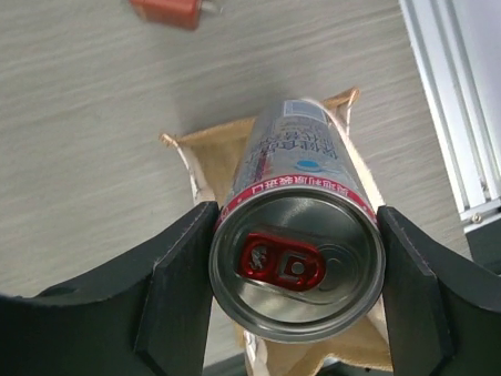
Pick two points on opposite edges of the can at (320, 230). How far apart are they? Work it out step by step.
True size ≈ 4.8 cm
Edge pixels: (226, 199), (384, 252)
Apparent size = √((384 - 226)² + (252 - 199)²) = 167 px
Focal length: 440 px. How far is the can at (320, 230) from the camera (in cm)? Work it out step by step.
Distance from the camera = focal length · true size / apparent size = 440 · 4.8 / 167 = 12.6 cm
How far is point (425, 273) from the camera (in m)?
0.09
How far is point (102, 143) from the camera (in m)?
0.42
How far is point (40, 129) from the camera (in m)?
0.40
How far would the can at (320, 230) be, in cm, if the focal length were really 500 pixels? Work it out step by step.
Distance from the camera = focal length · true size / apparent size = 500 · 4.8 / 167 = 14.4 cm
